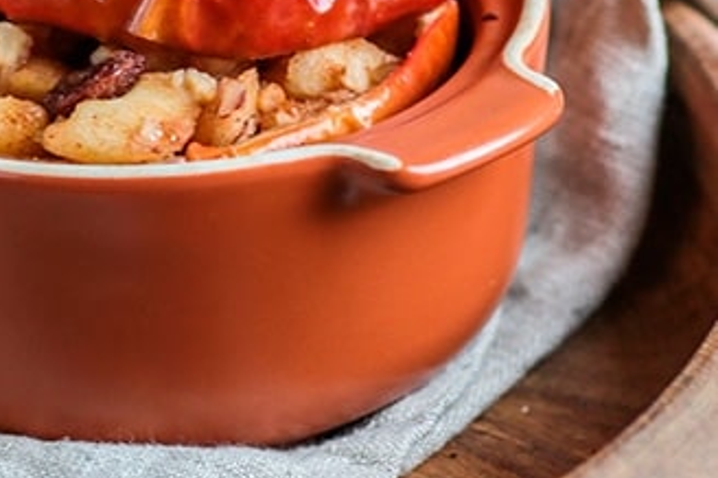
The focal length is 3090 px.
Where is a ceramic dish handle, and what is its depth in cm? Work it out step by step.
Location: (471, 128)
Edges: (379, 172), (557, 86)
Size in pixels = sqrt((557 - 379)^2 + (172 - 86)^2) = 198 px
Actual size ≈ 2.4 cm
Distance from the camera = focal length * actual size / size in pixels = 3090 * 2.4 / 198 = 37.5 cm
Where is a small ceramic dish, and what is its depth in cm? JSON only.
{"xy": [128, 240], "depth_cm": 37.9}
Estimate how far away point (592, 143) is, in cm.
45.0
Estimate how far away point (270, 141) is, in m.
0.383
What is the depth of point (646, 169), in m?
0.447
